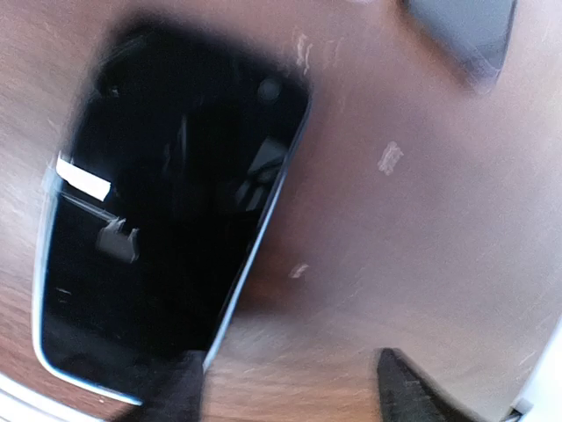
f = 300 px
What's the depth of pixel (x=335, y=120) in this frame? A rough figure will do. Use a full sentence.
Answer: Looking through the camera, pixel (x=335, y=120) is about 11 cm away.
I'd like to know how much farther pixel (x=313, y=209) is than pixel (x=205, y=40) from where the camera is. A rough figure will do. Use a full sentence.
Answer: Along the optical axis, pixel (x=313, y=209) lies beyond pixel (x=205, y=40) by 2 cm.
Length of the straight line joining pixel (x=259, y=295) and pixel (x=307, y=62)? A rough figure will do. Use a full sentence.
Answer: The straight-line distance between pixel (x=259, y=295) and pixel (x=307, y=62) is 10 cm.
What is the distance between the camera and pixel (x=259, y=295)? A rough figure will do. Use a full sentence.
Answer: The estimated depth of pixel (x=259, y=295) from the camera is 12 cm.
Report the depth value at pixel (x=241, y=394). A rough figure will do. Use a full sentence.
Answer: Judging by eye, pixel (x=241, y=394) is 13 cm from the camera.
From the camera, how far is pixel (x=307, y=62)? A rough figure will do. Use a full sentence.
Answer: Pixel (x=307, y=62) is at a depth of 11 cm.
